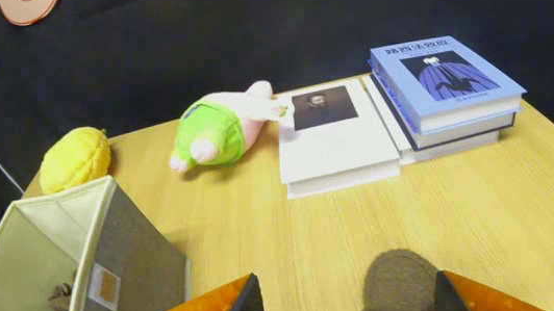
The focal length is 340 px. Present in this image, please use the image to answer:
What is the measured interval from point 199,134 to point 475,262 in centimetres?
40.7

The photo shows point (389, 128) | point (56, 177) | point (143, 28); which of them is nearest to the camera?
point (389, 128)

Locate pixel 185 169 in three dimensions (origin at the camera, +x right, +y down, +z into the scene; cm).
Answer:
(-14.9, 2.6, 54.2)

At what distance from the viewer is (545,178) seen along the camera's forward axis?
359 millimetres

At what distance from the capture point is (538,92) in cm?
75.6

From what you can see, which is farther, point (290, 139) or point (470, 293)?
point (290, 139)

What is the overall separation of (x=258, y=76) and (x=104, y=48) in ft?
1.327

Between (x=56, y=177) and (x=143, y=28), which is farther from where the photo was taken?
(x=143, y=28)

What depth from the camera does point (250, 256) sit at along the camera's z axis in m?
0.399

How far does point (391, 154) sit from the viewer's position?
436 millimetres

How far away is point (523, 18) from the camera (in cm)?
64.4

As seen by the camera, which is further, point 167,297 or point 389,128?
point 389,128

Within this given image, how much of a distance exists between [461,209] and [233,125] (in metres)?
0.346

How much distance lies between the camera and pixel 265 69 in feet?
2.562

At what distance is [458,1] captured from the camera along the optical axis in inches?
25.54

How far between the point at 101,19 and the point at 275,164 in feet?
1.948

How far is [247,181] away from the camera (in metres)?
0.528

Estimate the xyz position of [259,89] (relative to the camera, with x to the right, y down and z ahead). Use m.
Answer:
(-0.036, -0.145, 0.656)

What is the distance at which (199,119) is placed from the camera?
0.502 metres

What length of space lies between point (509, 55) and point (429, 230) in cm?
69.3

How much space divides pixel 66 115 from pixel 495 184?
1.034 meters

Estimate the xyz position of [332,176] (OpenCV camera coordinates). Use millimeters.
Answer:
(75, 33, 457)

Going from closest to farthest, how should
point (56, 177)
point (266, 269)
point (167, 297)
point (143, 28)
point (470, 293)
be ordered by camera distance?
1. point (470, 293)
2. point (167, 297)
3. point (266, 269)
4. point (56, 177)
5. point (143, 28)
